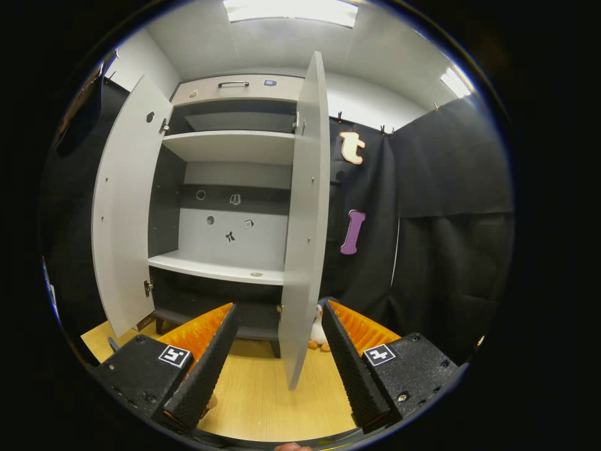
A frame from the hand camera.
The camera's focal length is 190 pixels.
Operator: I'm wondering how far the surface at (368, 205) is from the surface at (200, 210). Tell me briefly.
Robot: Best guess: 96.8 cm.
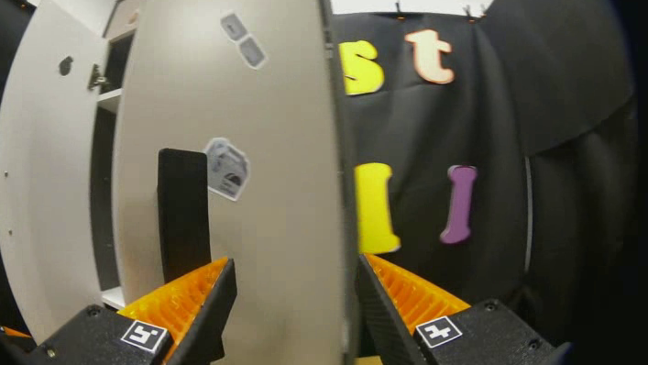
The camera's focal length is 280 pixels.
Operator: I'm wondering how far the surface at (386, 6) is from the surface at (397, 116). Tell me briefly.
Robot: Best guess: 58.6 cm.
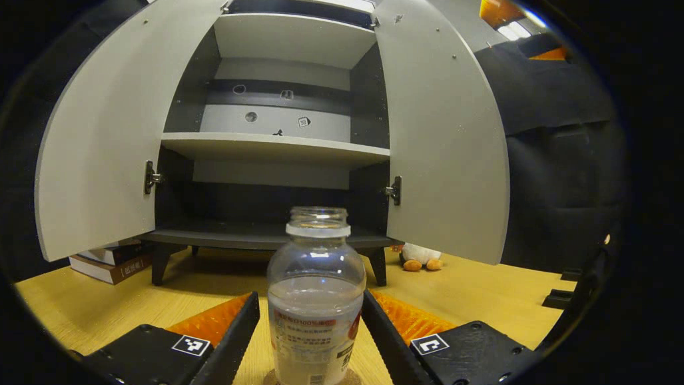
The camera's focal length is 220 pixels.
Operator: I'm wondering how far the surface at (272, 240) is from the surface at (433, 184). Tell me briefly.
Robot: Best guess: 31.2 cm.
